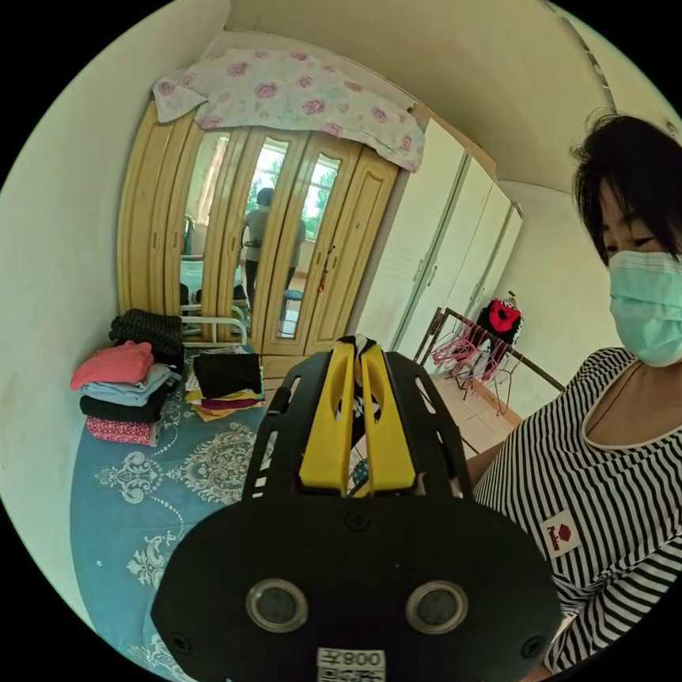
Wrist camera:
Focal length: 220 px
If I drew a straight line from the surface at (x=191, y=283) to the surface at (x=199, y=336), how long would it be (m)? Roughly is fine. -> Approx. 0.3 meters
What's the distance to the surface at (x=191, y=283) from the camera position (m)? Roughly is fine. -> Approx. 1.2 meters
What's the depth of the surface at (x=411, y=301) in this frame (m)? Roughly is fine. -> Approx. 1.9 meters
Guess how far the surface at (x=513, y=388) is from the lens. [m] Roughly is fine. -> Approx. 2.1 meters
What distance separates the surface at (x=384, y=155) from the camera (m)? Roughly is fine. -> Approx. 1.2 meters
